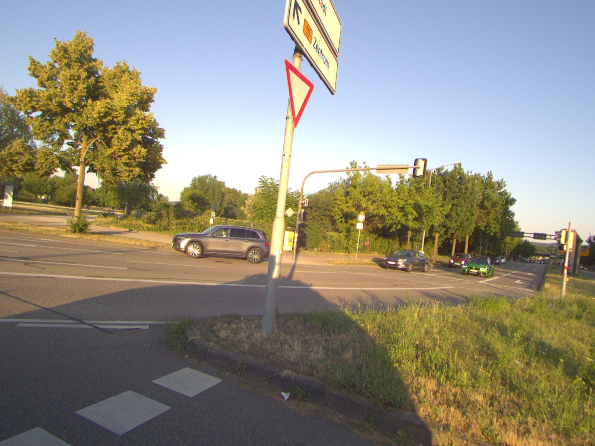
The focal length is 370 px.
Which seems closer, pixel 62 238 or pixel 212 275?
pixel 212 275

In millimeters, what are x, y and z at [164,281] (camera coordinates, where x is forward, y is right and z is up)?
(9092, -3344, -1415)

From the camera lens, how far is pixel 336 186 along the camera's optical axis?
36225mm

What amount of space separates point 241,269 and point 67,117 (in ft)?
39.2

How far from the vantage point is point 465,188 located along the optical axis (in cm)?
4031

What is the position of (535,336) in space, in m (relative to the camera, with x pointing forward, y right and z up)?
(6.56, 4.23, -1.94)

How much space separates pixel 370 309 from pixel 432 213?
25717 millimetres

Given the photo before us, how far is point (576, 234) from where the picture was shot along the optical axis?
17.4m

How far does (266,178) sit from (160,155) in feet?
39.7

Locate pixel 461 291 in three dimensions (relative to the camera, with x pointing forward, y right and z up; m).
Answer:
(15.46, 6.88, -2.79)

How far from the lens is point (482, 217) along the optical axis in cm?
5493

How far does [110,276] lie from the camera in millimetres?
8799

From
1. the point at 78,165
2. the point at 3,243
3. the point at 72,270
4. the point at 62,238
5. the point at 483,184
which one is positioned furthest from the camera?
the point at 483,184

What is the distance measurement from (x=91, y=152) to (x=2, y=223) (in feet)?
22.9

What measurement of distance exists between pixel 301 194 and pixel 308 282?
20.8 m

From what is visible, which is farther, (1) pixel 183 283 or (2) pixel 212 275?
(2) pixel 212 275

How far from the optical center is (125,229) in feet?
87.0

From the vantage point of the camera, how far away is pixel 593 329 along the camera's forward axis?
8079 mm

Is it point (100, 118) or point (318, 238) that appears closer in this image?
point (100, 118)

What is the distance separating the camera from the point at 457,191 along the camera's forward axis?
3983 centimetres

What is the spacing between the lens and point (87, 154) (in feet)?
64.2

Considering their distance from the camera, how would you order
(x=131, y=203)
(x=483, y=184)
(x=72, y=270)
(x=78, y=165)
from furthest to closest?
(x=483, y=184), (x=131, y=203), (x=78, y=165), (x=72, y=270)

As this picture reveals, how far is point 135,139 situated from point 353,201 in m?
19.6
